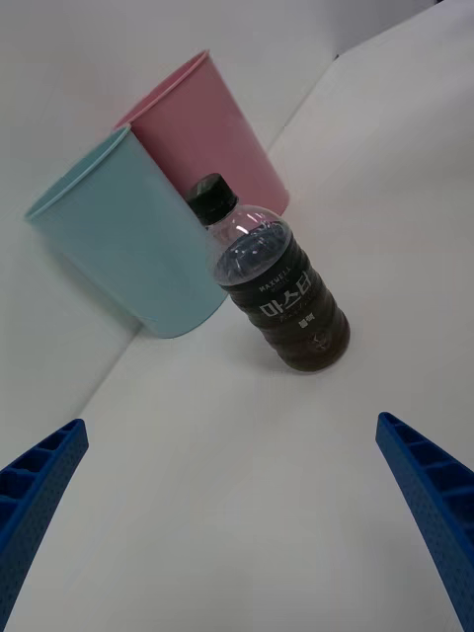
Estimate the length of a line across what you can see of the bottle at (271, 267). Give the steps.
True size ≈ 6.5 cm
Edge pixels: (232, 301), (298, 245)
Apparent size = sqrt((298 - 232)^2 + (301 - 245)^2) = 87 px
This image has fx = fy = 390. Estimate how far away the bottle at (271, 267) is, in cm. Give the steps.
Depth = focal length * true size / apparent size = 390 * 6.5 / 87 = 29.1 cm
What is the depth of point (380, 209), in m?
0.432
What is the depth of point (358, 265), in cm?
39.4
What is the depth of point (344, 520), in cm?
24.4
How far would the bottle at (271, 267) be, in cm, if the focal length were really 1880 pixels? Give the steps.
Depth = focal length * true size / apparent size = 1880 * 6.5 / 87 = 140.5 cm
